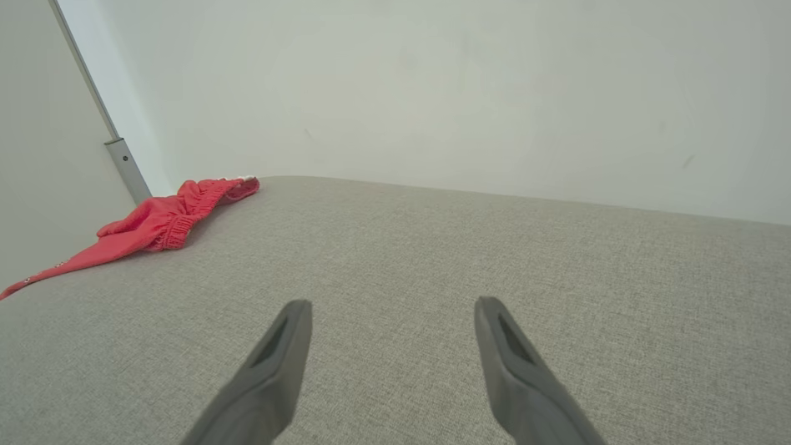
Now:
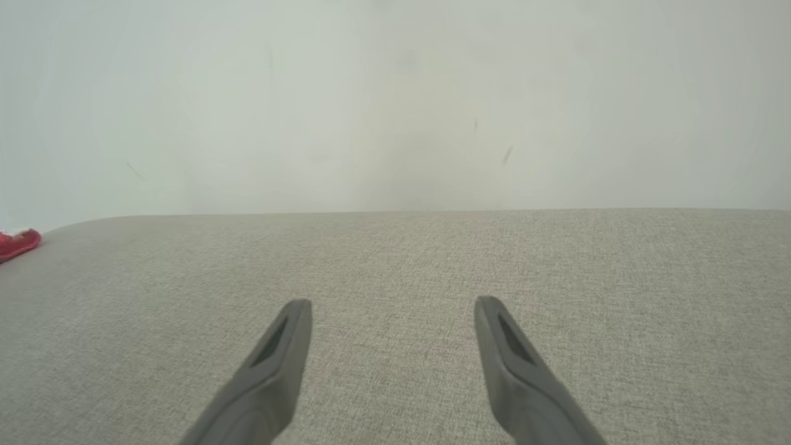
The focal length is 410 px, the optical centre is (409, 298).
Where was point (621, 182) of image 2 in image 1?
out of view
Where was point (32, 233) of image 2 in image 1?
[254, 180]
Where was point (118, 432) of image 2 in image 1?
[432, 347]
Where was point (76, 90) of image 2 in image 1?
[274, 56]
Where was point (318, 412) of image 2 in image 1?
[606, 356]
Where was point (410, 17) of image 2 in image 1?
[622, 12]
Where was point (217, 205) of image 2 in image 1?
[383, 172]
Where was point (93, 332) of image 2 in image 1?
[367, 270]
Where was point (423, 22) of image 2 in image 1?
[635, 18]
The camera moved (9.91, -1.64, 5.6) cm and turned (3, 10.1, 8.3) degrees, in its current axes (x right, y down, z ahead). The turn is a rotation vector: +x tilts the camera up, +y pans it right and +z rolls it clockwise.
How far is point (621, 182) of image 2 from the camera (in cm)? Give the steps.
Same point in image 1: out of view, so can't triangulate
Estimated depth ~ 41.7 cm
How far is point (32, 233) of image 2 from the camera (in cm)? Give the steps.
Same point in image 1: (254, 180)
Lens distortion: too large to triangulate
Estimated depth ~ 42.7 cm
